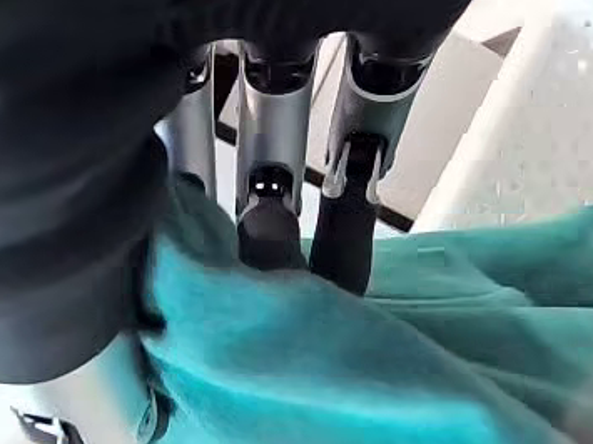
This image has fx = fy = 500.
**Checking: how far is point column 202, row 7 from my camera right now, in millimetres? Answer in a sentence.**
Point column 202, row 7 sits 65mm from the camera.

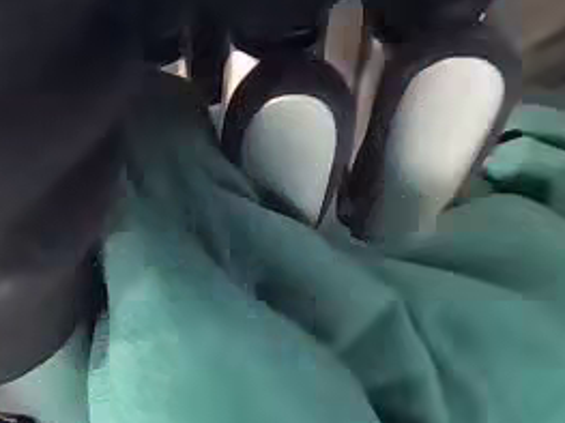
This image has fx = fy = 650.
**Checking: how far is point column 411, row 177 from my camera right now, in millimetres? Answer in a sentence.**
Point column 411, row 177 sits 99mm from the camera.

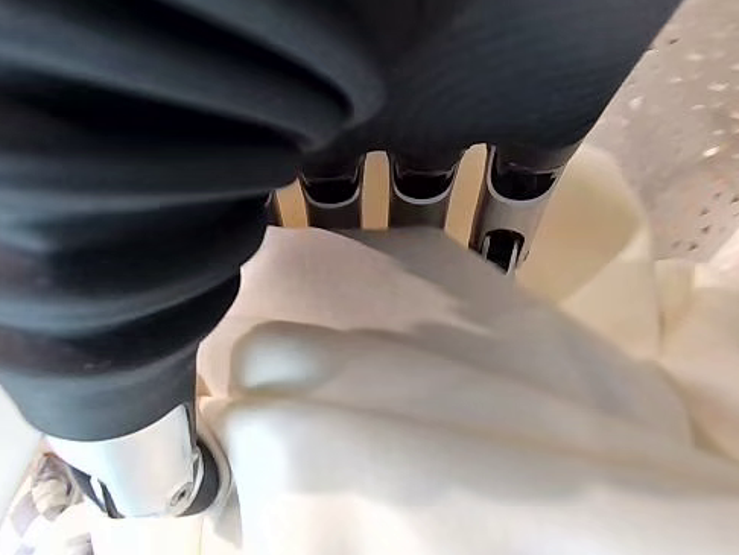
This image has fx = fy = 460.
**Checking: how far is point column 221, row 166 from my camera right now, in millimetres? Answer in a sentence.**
Point column 221, row 166 sits 57mm from the camera.

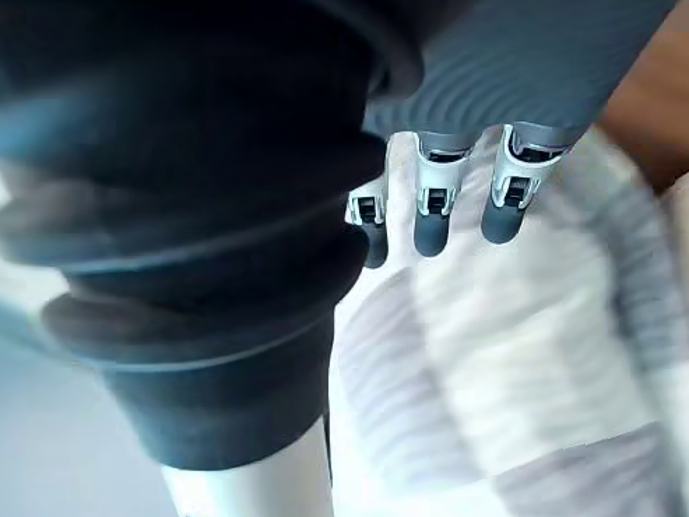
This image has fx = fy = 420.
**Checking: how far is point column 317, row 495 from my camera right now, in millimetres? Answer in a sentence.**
Point column 317, row 495 sits 82mm from the camera.

